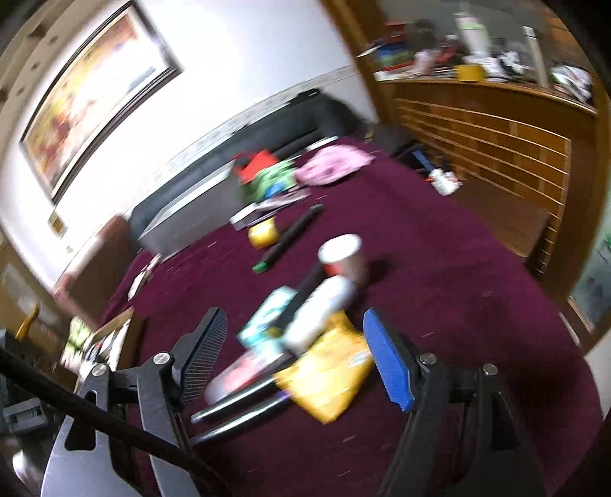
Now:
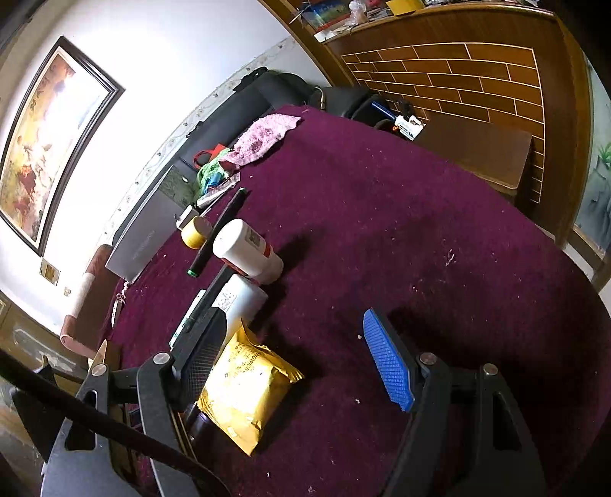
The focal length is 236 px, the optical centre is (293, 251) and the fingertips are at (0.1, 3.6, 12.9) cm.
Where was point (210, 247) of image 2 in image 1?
[283, 250]
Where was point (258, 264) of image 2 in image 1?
[358, 273]
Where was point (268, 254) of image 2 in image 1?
[365, 267]
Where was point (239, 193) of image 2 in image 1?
[314, 209]
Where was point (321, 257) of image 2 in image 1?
[398, 279]
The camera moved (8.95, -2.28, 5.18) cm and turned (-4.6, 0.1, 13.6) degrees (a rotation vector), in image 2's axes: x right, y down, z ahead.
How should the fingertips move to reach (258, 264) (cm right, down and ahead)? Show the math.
In image 1: (358, 273)
Lens distortion: small
Without the rotation = (358, 273) rotated by (4.6, -0.1, -13.6) degrees = (359, 238)
Parallax in x = 359 − 258 = 101 px
Pixels from centre = 359 − 293 = 66 px
Depth = (focal length × move right − pixels from centre × move ahead) / parallax = (236 × 8.95 − 66 × 5.18) / 101 = (2112.2 − 341.88) / 101 = 1770.32 / 101 = 17.5 cm
Right of the camera = (x − centre x) × depth / focal length = (258 − 293) × 17.5 / 236 = -2.6 cm
Down from the camera = (y − centre y) × depth / focal length = (264 − 251) × 17.5 / 236 = 1.0 cm
Offset = (right, down, depth) − fingertips = (-2.6, 1.0, 17.5) − (0.1, 3.6, 12.9) = (-2.7, -2.6, 4.6) cm
Is that point where the fingertips would close? no
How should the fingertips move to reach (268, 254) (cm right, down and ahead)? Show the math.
In image 1: (365, 267)
Lens distortion: small
Without the rotation = (365, 267) rotated by (4.6, -0.1, -13.6) degrees = (364, 231)
Parallax in x = 364 − 268 = 96 px
Pixels from centre = 364 − 293 = 71 px
Depth = (focal length × move right − pixels from centre × move ahead) / parallax = (236 × 8.95 − 71 × 5.18) / 96 = (2112.2 − 367.78) / 96 = 1744.42 / 96 = 18.2 cm
Right of the camera = (x − centre x) × depth / focal length = (268 − 293) × 18.2 / 236 = -1.9 cm
Down from the camera = (y − centre y) × depth / focal length = (254 − 251) × 18.2 / 236 = 0.2 cm
Offset = (right, down, depth) − fingertips = (-1.9, 0.2, 18.2) − (0.1, 3.6, 12.9) = (-2.0, -3.4, 5.3) cm
Is that point where the fingertips would close? no
